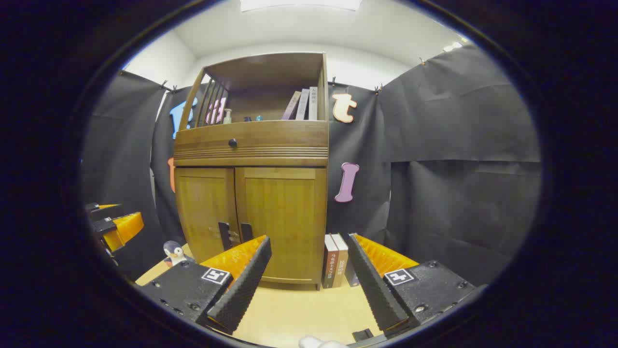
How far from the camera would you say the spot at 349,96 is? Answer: Depth: 40.0in.
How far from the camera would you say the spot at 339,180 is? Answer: Depth: 40.4in.
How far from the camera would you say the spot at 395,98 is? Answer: Depth: 33.1in.
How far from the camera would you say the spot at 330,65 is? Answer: Depth: 38.8in.
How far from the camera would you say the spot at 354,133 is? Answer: Depth: 40.5in.
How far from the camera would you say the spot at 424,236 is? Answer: Depth: 23.8in.
